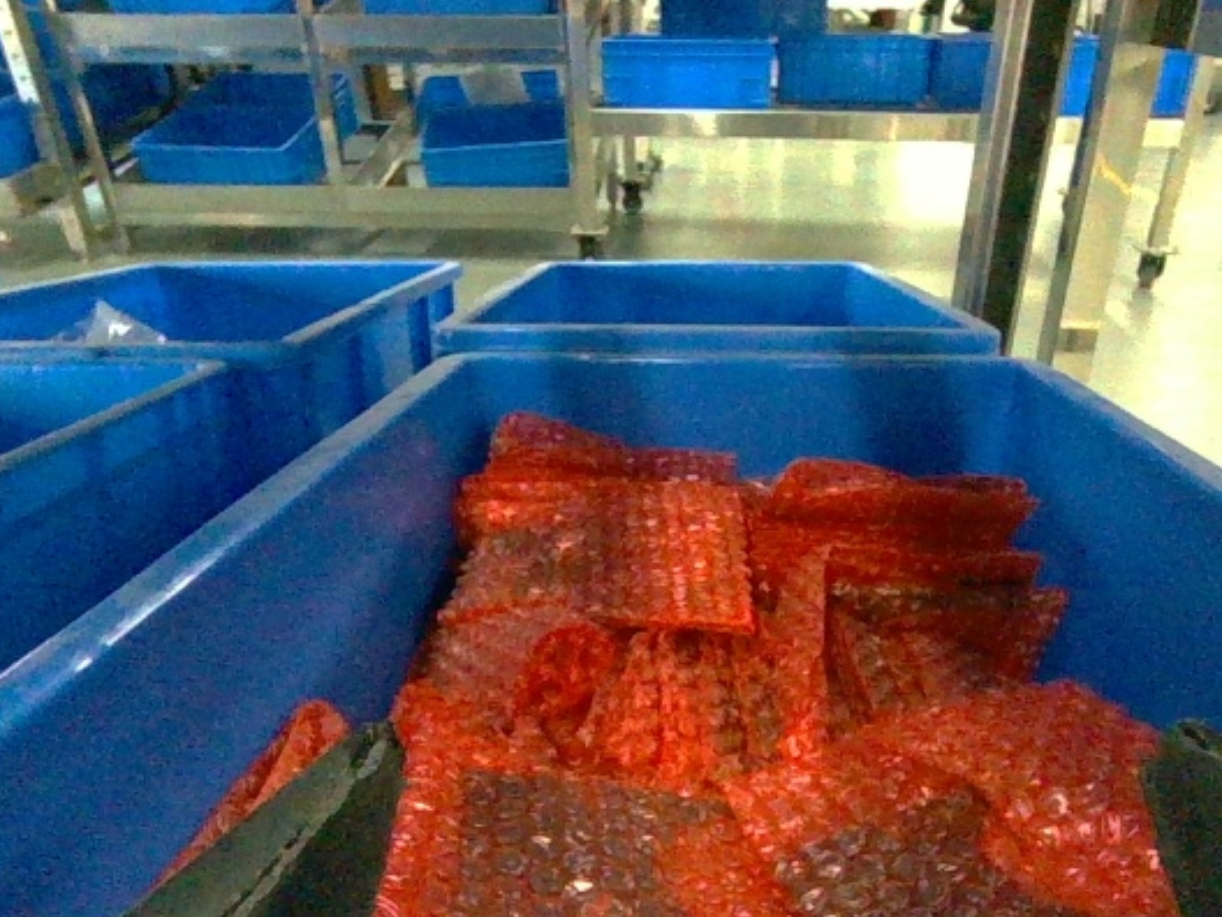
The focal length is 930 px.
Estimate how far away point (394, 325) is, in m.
0.78
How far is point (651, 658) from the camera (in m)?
0.37
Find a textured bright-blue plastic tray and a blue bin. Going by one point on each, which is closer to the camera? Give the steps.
Textured bright-blue plastic tray: at (230, 631), depth ≈ 27.3 cm
Blue bin: at (568, 306), depth ≈ 96.5 cm
Comparison: 27.3 < 96.5
Answer: textured bright-blue plastic tray
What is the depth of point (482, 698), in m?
0.33
